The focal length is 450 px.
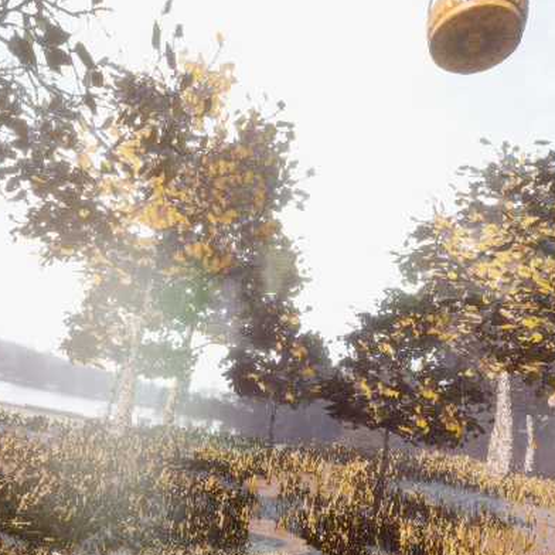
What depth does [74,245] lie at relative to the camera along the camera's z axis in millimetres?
30593

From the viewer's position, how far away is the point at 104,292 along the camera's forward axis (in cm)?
3555

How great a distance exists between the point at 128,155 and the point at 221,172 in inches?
298

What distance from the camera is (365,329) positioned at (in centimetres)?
2568

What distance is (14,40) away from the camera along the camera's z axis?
737 inches

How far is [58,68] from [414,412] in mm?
22450

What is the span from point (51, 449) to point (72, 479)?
5779mm

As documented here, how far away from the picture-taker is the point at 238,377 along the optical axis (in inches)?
1299

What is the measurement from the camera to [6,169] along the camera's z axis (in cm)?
2857

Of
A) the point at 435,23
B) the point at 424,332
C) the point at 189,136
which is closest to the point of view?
the point at 435,23

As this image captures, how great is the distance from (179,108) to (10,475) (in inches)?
537

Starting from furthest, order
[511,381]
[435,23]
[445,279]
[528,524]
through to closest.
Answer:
[511,381] > [445,279] > [528,524] > [435,23]

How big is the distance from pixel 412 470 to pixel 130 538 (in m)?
27.9

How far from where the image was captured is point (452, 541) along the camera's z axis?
20.1 metres

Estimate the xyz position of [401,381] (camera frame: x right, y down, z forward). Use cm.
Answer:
(589, 507, 2209)

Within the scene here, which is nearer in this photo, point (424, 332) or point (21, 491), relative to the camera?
point (21, 491)

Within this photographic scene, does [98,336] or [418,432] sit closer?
[418,432]

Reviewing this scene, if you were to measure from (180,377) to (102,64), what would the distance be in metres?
26.0

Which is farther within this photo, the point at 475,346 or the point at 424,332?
the point at 475,346

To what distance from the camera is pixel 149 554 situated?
534 inches

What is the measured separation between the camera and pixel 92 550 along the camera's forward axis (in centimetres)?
1238

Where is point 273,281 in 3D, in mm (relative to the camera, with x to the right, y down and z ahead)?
(-496, 431, 43204)

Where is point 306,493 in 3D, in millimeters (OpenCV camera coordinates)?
(1549, 12219, 25302)
